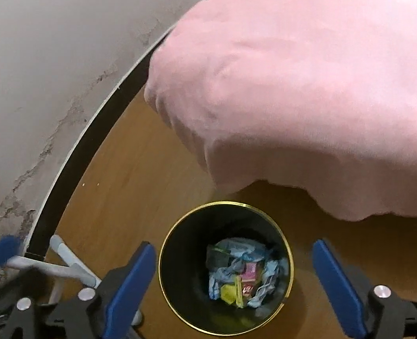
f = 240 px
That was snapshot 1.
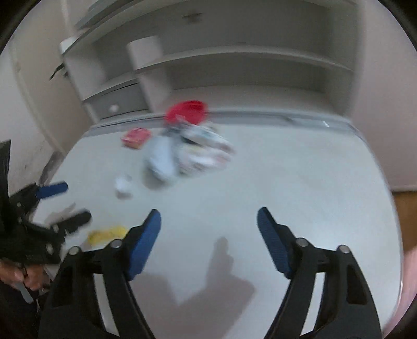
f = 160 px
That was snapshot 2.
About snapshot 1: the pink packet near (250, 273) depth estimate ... 20.5 inches
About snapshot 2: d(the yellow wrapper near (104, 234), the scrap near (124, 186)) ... 3.5 inches
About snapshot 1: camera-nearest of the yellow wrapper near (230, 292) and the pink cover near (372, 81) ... The pink cover
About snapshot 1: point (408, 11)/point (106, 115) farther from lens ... Point (106, 115)
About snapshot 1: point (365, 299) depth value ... 2.5 inches
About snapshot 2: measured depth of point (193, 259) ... 6.1 inches
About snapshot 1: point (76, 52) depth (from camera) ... 28.7 inches
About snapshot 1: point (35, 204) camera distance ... 30.5 inches
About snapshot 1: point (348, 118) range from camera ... 9.6 inches
